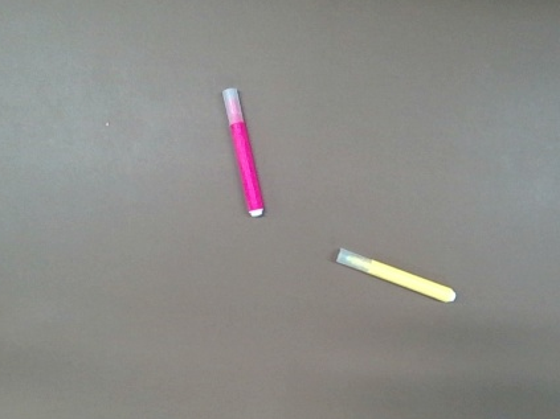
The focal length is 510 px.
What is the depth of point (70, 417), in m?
0.588
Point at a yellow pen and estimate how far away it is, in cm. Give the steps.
Position in the image: (362, 263)
Edges: (337, 254), (454, 298)
Size in the image = √((454 − 337)² + (298 − 254)²) = 125 px
True size ≈ 13.3 cm
Distance = focal length × true size ÷ size in the image = 510 × 13.3 ÷ 125 = 54.3 cm
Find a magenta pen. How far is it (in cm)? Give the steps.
Position in the image: (232, 99)
Edges: (229, 88), (257, 216)
Size in the image = √((257 − 229)² + (216 − 88)²) = 131 px
True size ≈ 13.5 cm
Distance = focal length × true size ÷ size in the image = 510 × 13.5 ÷ 131 = 52.6 cm
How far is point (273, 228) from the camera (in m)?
0.552
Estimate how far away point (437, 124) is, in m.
0.531
